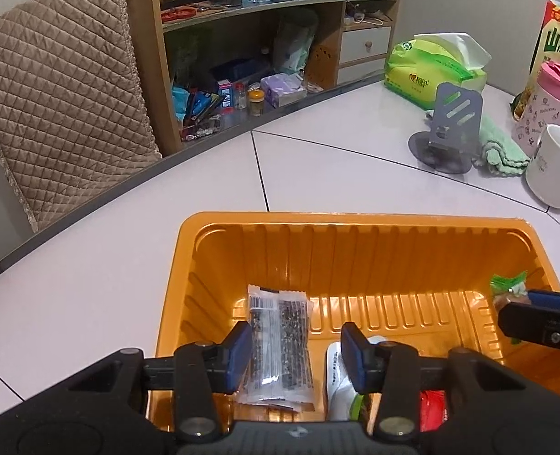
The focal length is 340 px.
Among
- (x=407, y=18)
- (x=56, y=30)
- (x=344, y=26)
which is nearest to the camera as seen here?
(x=56, y=30)

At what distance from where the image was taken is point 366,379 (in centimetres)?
9.7

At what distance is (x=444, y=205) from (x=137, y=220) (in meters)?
0.32

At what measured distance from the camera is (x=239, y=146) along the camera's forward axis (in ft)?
1.28

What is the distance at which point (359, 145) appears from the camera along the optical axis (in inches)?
15.63

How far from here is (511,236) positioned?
0.740 feet

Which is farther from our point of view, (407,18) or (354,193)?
(407,18)

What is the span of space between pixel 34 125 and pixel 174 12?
17.15 inches

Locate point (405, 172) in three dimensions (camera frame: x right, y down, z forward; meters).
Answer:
(0.142, -0.064, 0.367)

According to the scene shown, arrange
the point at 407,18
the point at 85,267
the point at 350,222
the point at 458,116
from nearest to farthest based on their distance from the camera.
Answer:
the point at 350,222 < the point at 85,267 < the point at 458,116 < the point at 407,18

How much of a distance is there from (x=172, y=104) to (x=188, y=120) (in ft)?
0.34

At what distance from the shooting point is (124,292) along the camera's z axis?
26.1 cm

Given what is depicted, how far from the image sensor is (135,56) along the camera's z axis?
742 mm

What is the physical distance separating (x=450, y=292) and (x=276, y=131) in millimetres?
275

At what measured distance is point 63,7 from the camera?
544 millimetres

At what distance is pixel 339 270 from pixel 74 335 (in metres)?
0.22

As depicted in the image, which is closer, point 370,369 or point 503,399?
point 503,399

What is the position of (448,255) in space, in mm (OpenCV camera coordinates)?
(129, 20, 237)

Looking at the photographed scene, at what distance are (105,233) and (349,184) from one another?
0.827 feet

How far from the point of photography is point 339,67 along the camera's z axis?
1042mm

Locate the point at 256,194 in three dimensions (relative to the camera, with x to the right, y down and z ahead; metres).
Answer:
(-0.024, -0.033, 0.338)

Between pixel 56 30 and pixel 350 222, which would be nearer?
pixel 350 222

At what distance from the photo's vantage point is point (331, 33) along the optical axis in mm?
971
